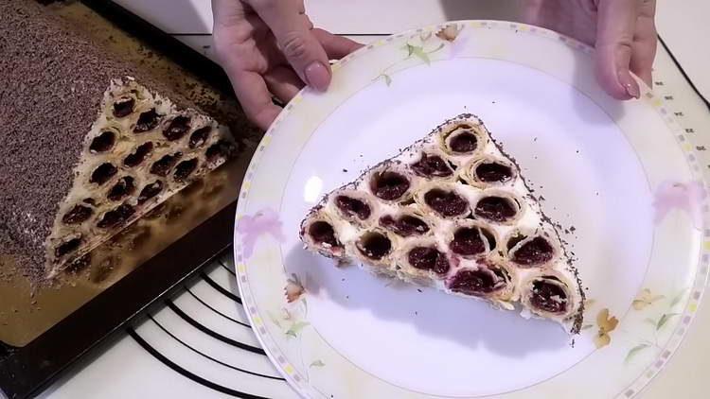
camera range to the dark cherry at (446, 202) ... 60.9 cm.
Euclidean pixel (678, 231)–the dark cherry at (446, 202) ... 12.4 cm.
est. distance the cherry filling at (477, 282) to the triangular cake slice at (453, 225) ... 3.5 cm.
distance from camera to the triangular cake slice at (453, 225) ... 59.9 cm.
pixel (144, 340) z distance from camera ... 64.9 cm.
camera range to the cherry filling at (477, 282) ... 58.3 cm.
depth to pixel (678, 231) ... 59.1 cm.
